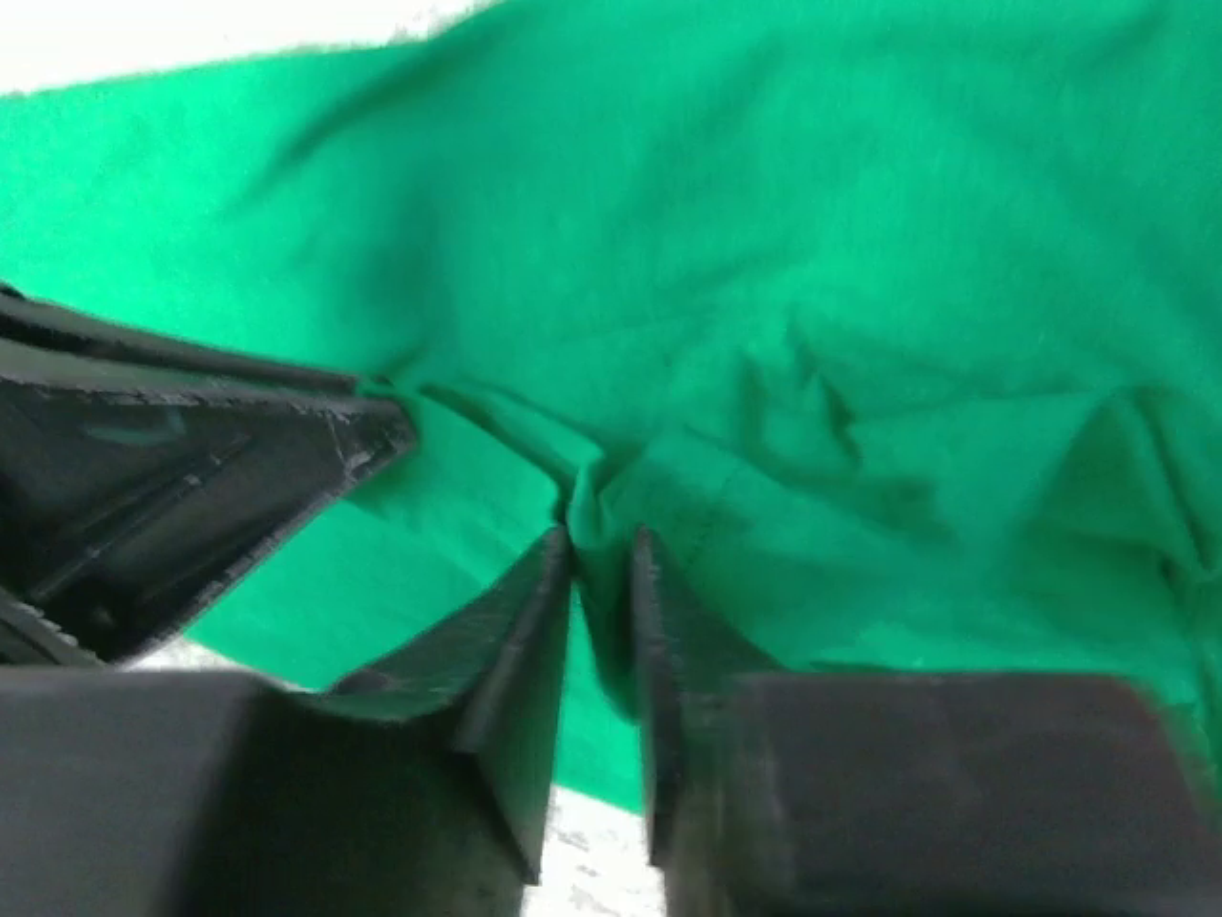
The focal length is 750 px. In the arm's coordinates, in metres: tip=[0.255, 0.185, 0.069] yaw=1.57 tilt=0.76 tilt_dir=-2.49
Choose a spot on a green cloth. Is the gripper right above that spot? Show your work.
Green cloth: at (829, 291)
Spot straight below the gripper: (691, 486)
Gap right in the picture ≈ 0.029 m
Gap up in the picture ≈ 0.048 m
Picture right, in the arm's axes = (cos(yaw), sin(yaw)) = (cos(1.57), sin(1.57)) = (0.001, 1.000)
Picture up, in the arm's axes = (-sin(yaw), cos(yaw)) = (-1.000, 0.001)
Move = gap right × picture right + gap up × picture up = 0.029 × (0.001, 1.000) + 0.048 × (-1.000, 0.001) = (-0.048, 0.029) m
Goal = tip + move = (0.255, 0.185) + (-0.048, 0.029) = (0.207, 0.214) m
Length of the move = √((-0.048)² + 0.029²) = 0.056 m
Lined up (within 0.02 m)? 0.056 ≥ 0.02, so no
